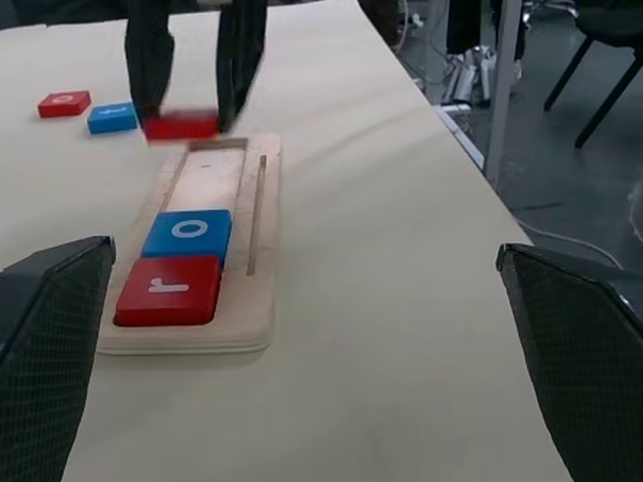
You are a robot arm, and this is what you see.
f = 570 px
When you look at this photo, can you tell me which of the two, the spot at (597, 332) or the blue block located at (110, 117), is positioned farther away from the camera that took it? blue block located at (110, 117)
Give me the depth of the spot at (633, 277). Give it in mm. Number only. 79
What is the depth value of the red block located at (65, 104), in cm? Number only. 38.5
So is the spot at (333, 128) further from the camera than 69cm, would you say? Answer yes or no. no
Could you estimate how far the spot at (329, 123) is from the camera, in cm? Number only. 34.4
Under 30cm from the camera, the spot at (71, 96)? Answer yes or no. no
